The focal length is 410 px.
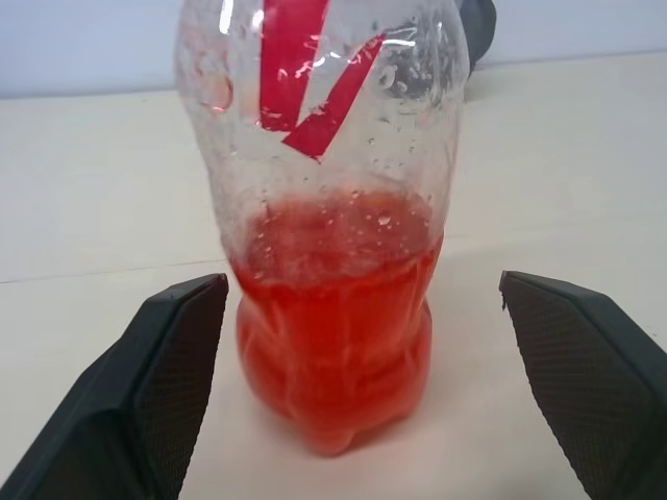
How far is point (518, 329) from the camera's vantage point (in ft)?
0.32

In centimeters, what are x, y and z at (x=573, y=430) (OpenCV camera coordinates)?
(4.4, 3.3, 7.4)

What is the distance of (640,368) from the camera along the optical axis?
61mm

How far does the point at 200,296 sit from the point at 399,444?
91mm

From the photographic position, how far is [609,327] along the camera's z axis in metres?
0.07

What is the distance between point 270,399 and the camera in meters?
0.12

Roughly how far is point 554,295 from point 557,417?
24 mm

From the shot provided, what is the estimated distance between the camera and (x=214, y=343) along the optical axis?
92 mm

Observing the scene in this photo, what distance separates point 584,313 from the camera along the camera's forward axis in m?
0.07

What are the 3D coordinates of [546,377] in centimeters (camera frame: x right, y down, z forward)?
(4.3, 2.6, 8.2)

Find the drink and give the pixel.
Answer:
(335, 343)

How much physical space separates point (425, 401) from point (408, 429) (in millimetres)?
12

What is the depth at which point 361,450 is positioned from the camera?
0.14 meters

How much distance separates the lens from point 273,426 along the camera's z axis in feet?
0.46
